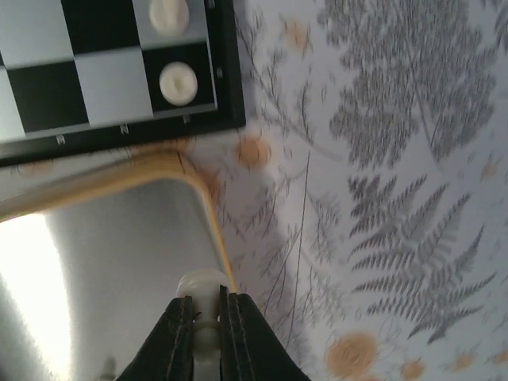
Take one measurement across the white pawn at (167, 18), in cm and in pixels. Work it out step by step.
Physical size: about 1.7 cm
Edges: (150, 18), (188, 18)
Size in the image = 188 - 150 = 38 px
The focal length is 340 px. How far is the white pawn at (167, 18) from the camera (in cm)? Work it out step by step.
Distance from the camera = focal length * physical size / size in the image = 340 * 1.7 / 38 = 15.2 cm
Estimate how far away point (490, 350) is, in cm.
26.8
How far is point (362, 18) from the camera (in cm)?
18.6
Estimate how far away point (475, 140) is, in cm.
21.5
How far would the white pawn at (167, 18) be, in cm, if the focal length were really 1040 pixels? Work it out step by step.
Distance from the camera = focal length * physical size / size in the image = 1040 * 1.7 / 38 = 46.5 cm
